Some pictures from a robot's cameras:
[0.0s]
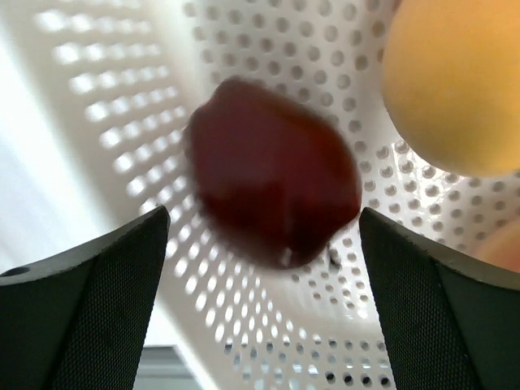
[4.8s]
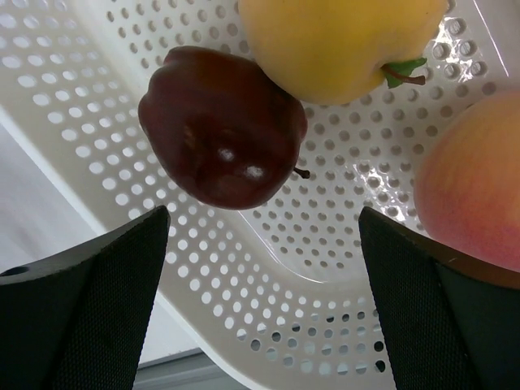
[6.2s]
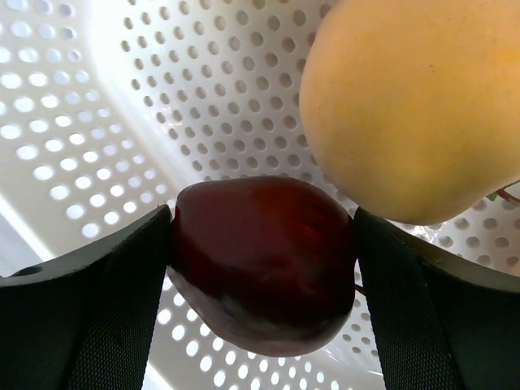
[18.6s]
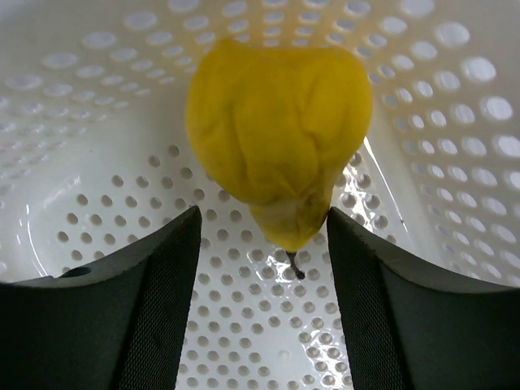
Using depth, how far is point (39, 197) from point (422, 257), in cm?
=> 22.9 cm.
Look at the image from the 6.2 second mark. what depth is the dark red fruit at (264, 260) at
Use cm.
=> 12.2 cm.
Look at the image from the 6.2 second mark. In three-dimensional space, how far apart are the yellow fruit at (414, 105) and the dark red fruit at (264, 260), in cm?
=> 7.5 cm.
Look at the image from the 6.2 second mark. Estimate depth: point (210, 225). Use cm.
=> 13.4 cm.
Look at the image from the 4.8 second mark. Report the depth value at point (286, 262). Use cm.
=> 27.4 cm.
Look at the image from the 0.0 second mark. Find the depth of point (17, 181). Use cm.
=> 26.3 cm.
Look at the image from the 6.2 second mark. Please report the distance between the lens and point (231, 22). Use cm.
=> 16.2 cm.
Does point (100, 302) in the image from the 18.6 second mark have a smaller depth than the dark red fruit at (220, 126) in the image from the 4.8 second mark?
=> Yes.
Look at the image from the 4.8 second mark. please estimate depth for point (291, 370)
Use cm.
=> 21.4 cm.
